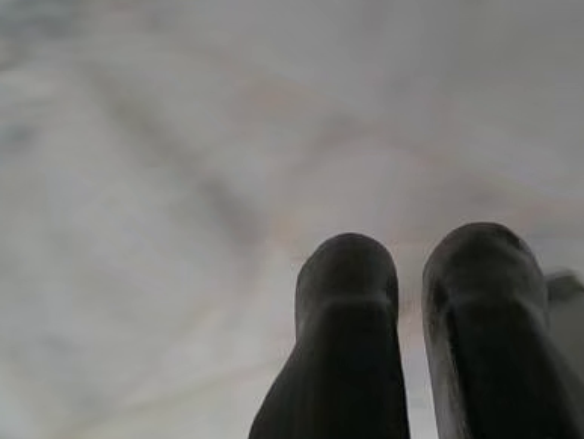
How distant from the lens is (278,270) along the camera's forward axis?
628mm

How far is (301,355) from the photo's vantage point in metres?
0.073

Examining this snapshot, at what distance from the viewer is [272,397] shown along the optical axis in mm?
71

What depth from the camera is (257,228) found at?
63.3cm

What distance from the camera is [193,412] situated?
0.666m

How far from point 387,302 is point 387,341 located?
11 mm

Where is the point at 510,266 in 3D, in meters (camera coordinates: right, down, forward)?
(0.032, 0.007, 0.086)

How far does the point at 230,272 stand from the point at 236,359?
0.092m

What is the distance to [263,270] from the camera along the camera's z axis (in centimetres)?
63.2

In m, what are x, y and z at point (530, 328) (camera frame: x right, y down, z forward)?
(0.027, 0.013, 0.068)

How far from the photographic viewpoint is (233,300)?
644 mm

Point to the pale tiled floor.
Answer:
(106, 104)

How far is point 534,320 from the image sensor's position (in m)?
0.071
